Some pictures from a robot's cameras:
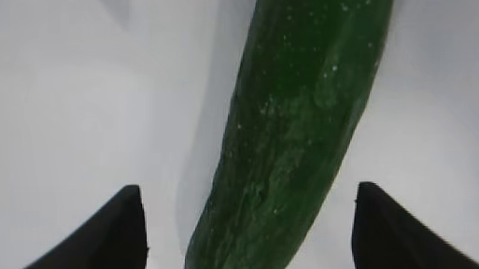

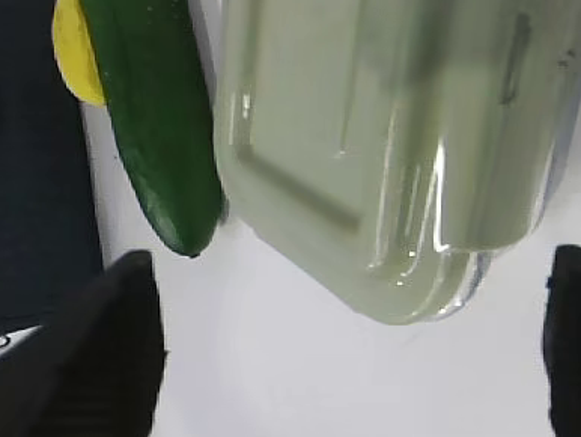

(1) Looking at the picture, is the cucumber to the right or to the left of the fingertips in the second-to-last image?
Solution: Right
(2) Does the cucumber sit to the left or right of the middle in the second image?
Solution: Left
